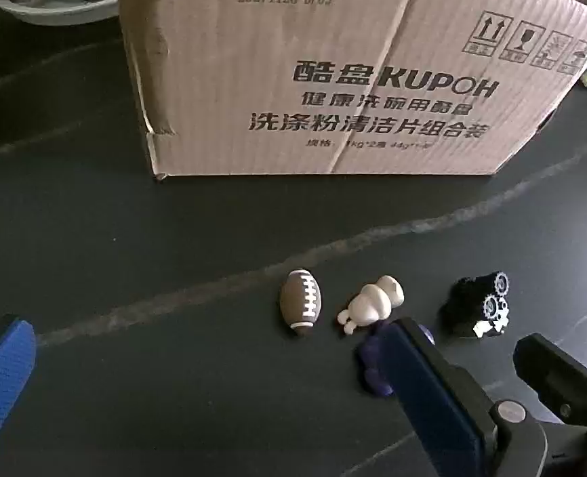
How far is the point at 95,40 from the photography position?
27.2 cm

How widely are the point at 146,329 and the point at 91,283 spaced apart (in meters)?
0.039

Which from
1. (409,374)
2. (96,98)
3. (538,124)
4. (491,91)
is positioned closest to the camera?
(409,374)

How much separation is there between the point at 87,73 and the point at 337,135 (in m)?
0.187

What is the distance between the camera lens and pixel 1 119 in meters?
0.229

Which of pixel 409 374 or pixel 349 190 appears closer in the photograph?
pixel 409 374

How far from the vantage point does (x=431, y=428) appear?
8.8 centimetres

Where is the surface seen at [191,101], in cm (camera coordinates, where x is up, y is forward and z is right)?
(5.9, 17.0, -4.3)

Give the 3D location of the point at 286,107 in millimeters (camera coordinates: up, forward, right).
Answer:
(59, 183, -2)

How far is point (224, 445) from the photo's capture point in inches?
7.06

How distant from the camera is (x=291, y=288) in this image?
203 mm

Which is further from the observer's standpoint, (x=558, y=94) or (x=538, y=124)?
(x=538, y=124)

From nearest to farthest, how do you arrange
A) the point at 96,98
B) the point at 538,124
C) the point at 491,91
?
the point at 491,91
the point at 538,124
the point at 96,98

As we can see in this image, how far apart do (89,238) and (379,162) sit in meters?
0.170

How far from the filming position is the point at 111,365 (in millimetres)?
184

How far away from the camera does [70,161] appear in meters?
0.226

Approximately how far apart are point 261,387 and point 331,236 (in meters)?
0.090

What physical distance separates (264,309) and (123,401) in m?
0.084

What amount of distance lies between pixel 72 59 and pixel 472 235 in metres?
0.308

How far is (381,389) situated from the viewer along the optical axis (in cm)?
19.7

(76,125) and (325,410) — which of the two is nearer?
(325,410)

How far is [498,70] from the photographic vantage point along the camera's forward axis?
0.557ft

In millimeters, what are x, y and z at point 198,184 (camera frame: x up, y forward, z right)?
(31, 234, -54)
